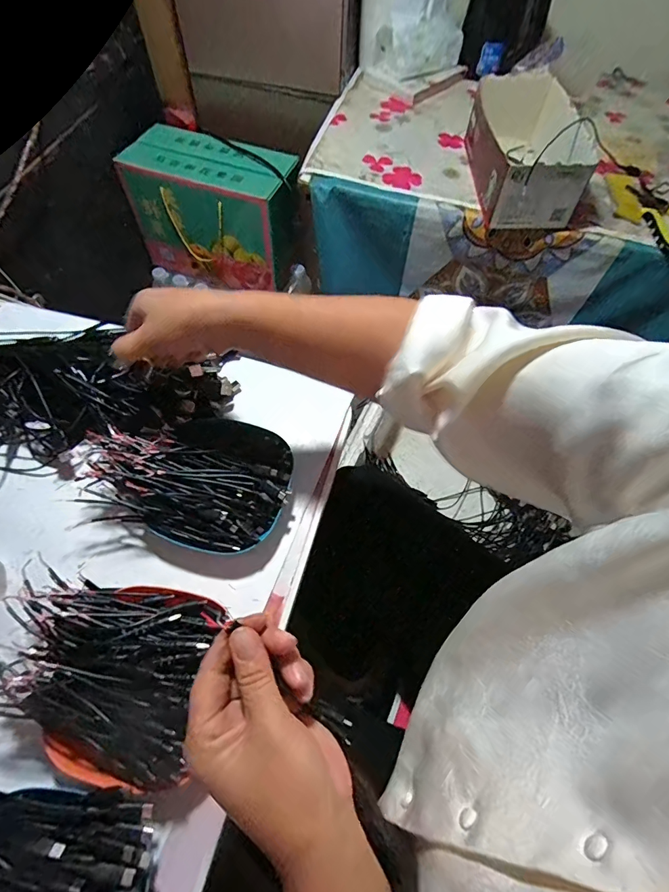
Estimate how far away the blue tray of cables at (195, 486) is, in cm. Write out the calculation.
Endpoints: (70, 465), (293, 465)
Real size ≈ 22.3 cm
Apparent size = 293 − 70 = 223 px
Focal length ≈ 420 px
Distance from the camera = focal length × real size ÷ apparent size = 420 × 22.3 ÷ 223 = 42.0 cm
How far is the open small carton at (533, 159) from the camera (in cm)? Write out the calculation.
Endpoints: (534, 69), (534, 229)
Real size ≈ 25.5 cm
Apparent size = 229 − 69 = 160 px
Distance from the camera = focal length × real size ÷ apparent size = 420 × 25.5 ÷ 160 = 66.9 cm
